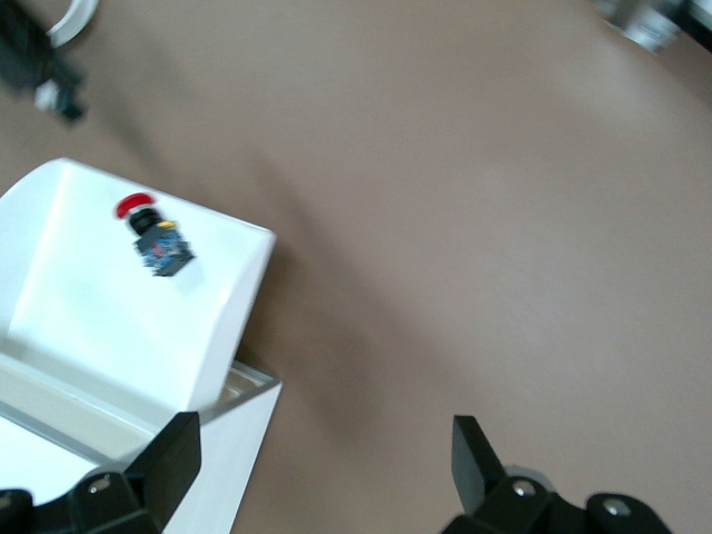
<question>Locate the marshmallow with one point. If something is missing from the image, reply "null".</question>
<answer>null</answer>
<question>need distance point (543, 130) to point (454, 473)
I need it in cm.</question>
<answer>44.3 cm.</answer>
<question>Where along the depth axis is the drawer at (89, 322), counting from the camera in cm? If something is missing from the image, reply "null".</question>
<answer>43.8 cm.</answer>
